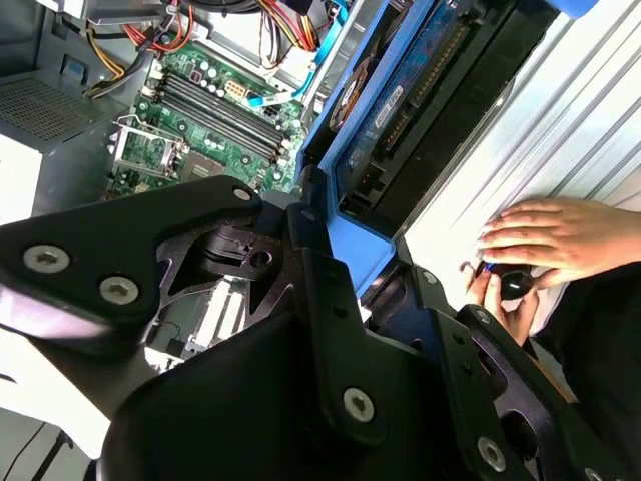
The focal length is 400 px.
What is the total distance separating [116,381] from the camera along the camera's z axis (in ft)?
0.215

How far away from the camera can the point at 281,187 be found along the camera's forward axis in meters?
0.455

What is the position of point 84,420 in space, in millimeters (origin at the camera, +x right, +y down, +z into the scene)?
(-38, 30, 64)

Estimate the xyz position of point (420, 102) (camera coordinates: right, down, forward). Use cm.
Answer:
(3.2, -4.3, 12.4)

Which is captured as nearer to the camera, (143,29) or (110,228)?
(110,228)

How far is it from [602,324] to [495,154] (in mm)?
437

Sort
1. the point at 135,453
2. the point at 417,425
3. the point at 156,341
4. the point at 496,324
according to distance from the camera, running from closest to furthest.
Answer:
the point at 135,453 < the point at 417,425 < the point at 496,324 < the point at 156,341

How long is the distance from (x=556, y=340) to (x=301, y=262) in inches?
35.57

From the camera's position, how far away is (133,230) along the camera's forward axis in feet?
0.263

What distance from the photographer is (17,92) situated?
34.1 cm

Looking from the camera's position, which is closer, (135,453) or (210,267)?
(135,453)

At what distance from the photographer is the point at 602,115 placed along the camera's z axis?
0.422 meters

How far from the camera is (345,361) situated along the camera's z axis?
0.238 feet

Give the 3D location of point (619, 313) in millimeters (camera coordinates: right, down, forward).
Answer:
(489, 122, 638)

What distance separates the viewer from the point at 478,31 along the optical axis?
113 millimetres

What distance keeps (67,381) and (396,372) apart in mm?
61

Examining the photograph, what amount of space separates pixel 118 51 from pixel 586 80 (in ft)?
1.575

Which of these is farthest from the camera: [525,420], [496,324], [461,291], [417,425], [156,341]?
[461,291]

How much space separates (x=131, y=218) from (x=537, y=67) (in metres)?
0.447

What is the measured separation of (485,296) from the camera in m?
0.481

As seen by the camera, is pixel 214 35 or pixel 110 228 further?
pixel 214 35

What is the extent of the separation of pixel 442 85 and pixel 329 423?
0.103m

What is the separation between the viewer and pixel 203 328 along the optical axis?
0.445m
